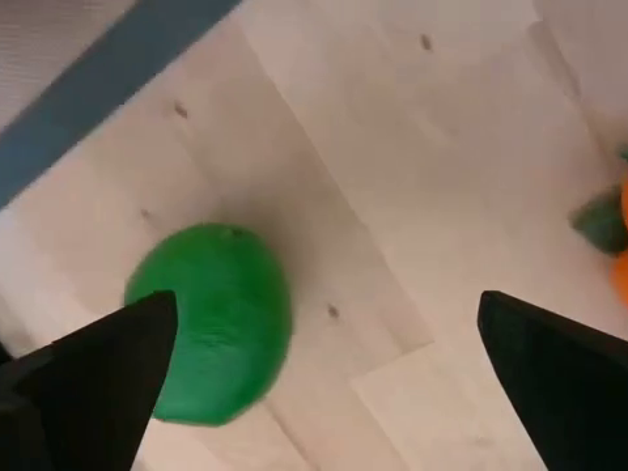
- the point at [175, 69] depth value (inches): 6.7
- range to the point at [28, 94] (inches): 7.1
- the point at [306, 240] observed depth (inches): 7.3
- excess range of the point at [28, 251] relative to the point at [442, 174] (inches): 1.4
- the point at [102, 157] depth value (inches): 7.3
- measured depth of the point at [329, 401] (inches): 8.2
